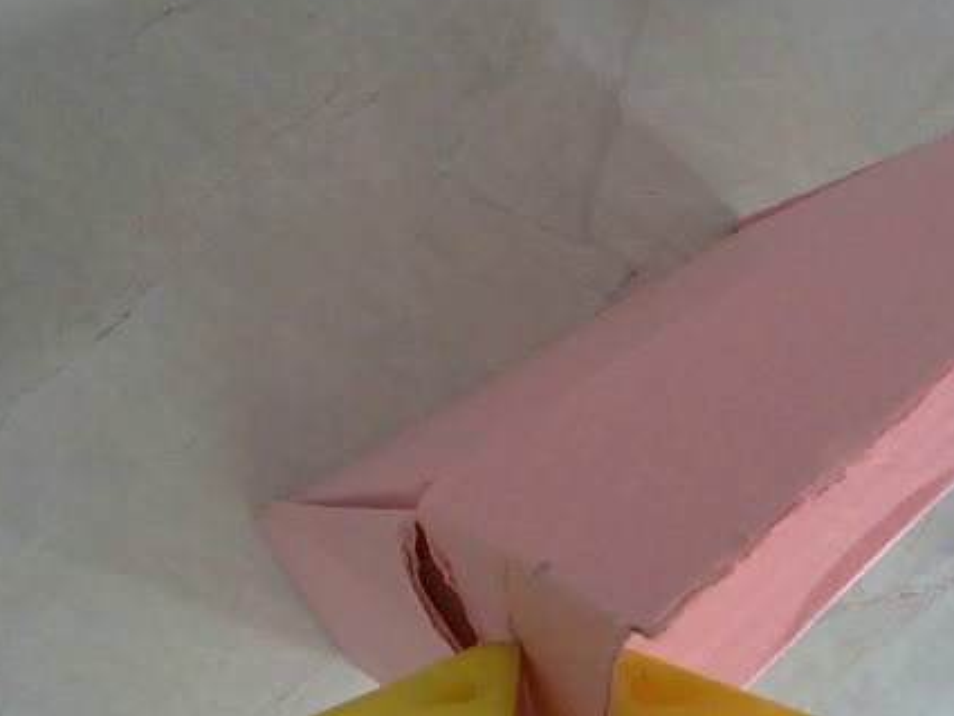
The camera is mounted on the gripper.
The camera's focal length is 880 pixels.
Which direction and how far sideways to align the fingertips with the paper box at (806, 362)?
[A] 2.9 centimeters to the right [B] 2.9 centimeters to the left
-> A
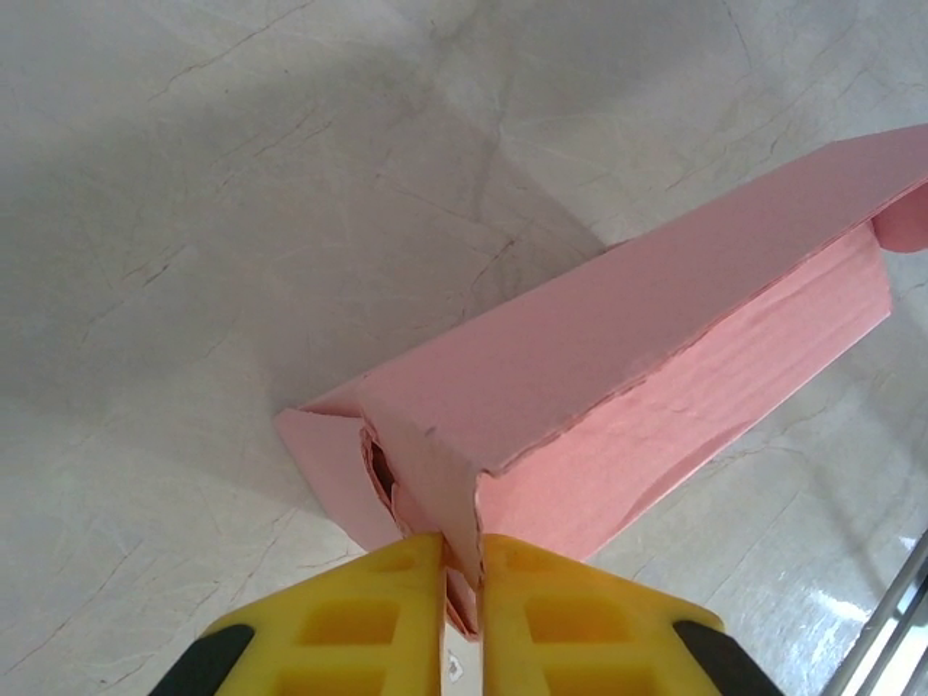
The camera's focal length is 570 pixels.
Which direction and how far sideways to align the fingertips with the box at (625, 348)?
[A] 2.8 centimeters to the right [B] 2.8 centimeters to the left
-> A
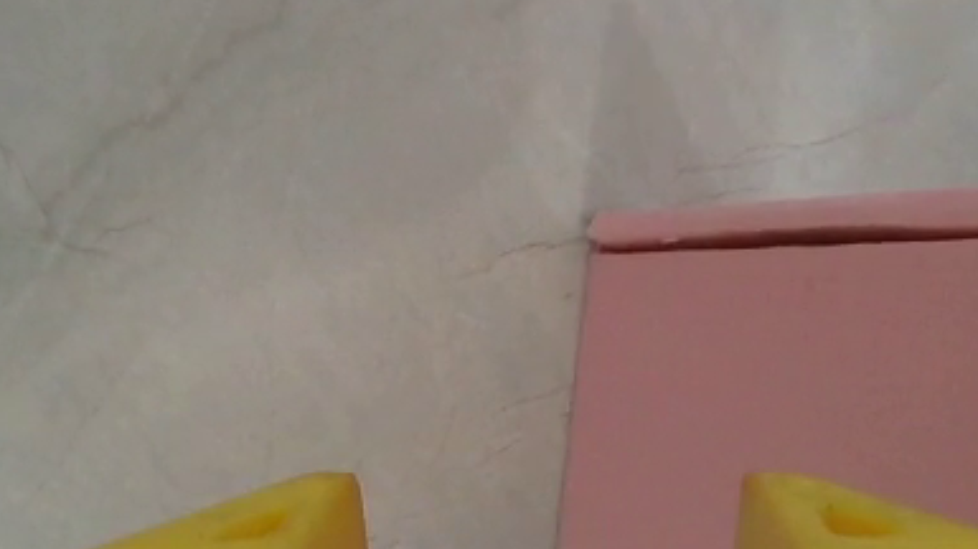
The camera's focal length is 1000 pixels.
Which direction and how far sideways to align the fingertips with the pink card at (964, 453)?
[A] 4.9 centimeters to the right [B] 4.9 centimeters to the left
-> A
